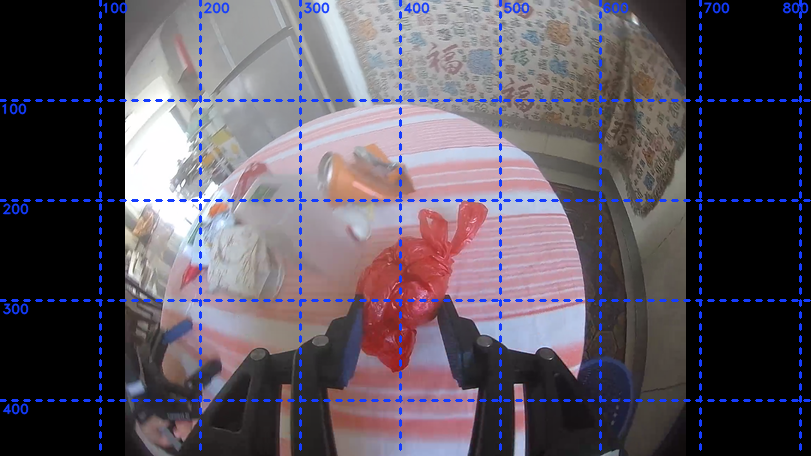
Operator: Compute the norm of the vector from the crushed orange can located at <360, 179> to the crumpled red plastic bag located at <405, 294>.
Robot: Between the crushed orange can located at <360, 179> and the crumpled red plastic bag located at <405, 294>, the distance is 11.0 cm.
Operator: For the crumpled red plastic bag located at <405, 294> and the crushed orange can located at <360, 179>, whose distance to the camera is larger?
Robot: Of the crumpled red plastic bag located at <405, 294> and the crushed orange can located at <360, 179>, the one with the larger depth is the crushed orange can.
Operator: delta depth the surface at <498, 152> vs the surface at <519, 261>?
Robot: The distance from the camera to the surface at <498, 152> minus the distance to the surface at <519, 261> comes out to 7.1 cm.
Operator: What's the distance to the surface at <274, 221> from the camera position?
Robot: The surface at <274, 221> sits 9.8 cm from the camera.
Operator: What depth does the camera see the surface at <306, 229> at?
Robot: The estimated depth of the surface at <306, 229> from the camera is 11.4 cm.
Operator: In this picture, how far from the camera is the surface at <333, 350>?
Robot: In this image, the depth of the surface at <333, 350> is roughly 7.1 cm.
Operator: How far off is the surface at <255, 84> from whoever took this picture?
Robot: The picture puts the surface at <255, 84> at a depth of 63.9 cm.
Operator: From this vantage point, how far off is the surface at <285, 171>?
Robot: The scene depth at the surface at <285, 171> is 29.3 cm.
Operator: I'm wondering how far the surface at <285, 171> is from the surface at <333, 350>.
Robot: A straight line from the surface at <333, 350> to the surface at <285, 171> would be 31.1 cm long.
